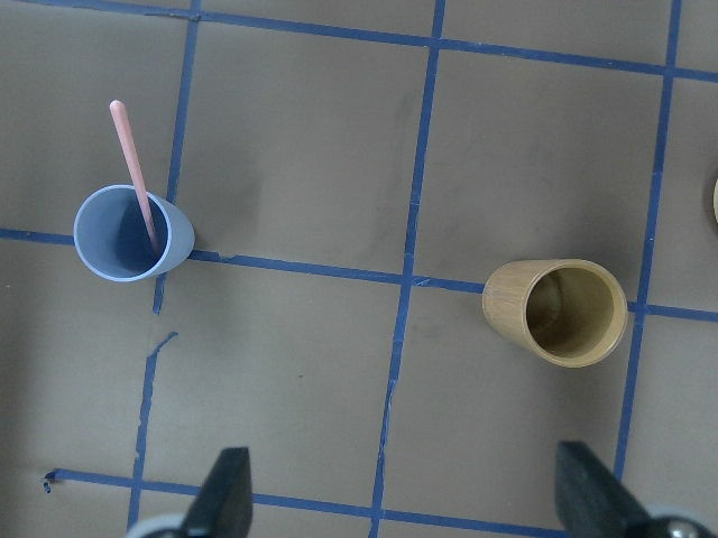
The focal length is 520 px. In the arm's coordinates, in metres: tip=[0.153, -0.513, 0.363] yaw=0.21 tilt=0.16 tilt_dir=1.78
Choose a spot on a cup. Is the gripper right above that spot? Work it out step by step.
Cup: at (562, 308)
Where the gripper would land: (375, 343)
Offset right in the image ≈ 0.181 m
Offset up in the image ≈ 0.030 m
Image right, in the arm's axes = (cos(yaw), sin(yaw)) = (cos(0.21), sin(0.21)) = (0.978, 0.208)
Image up, in the arm's axes = (-sin(yaw), cos(yaw)) = (-0.208, 0.978)
Move = offset right × image right + offset up × image up = 0.181 × (0.978, 0.208) + 0.030 × (-0.208, 0.978) = (0.171, 0.067) m
New position = tip + move = (0.153, -0.513) + (0.171, 0.067) = (0.324, -0.446) m
Distance to move = √(0.171² + 0.067²) = 0.184 m
Lined up (within 0.02 m)? 0.184 ≥ 0.02, so no
